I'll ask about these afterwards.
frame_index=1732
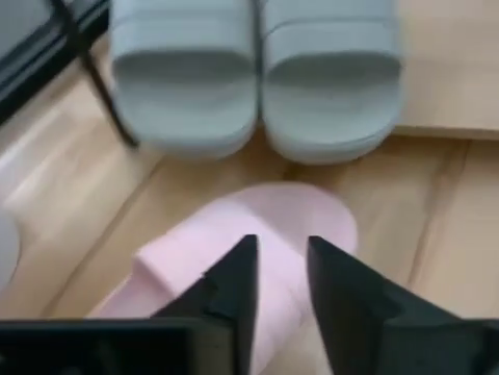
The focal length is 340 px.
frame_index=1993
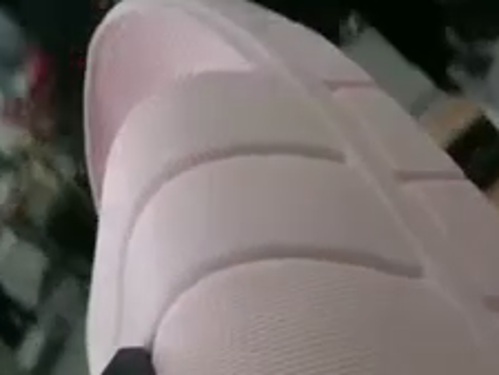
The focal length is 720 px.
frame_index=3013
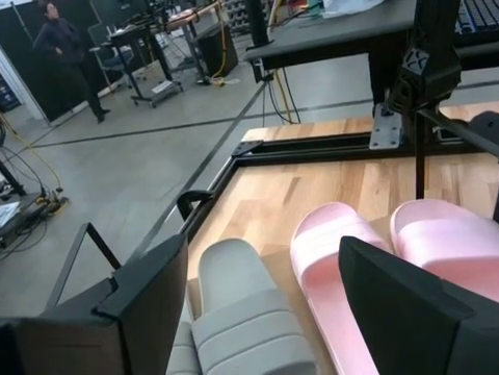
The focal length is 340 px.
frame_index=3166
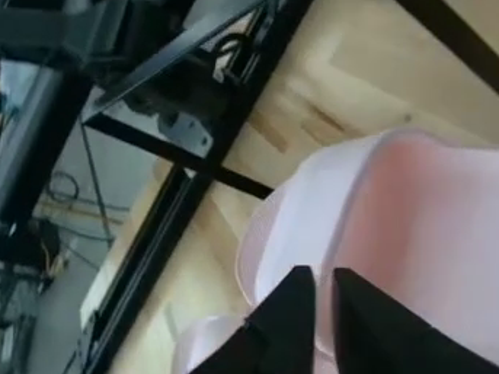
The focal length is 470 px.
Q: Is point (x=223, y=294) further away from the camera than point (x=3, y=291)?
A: No.
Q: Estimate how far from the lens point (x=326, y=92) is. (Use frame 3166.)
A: About 400 mm.
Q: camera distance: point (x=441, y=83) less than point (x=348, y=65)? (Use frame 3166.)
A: Yes.
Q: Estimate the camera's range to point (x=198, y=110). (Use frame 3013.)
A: It's 3690 mm away.
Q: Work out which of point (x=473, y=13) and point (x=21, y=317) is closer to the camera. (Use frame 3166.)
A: Point (x=473, y=13), I think.
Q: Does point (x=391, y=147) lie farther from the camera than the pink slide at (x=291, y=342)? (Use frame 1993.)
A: Yes.
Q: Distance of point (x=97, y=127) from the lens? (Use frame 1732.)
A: That's 293 mm.
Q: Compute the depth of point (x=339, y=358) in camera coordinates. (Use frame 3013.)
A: Depth: 291 mm.
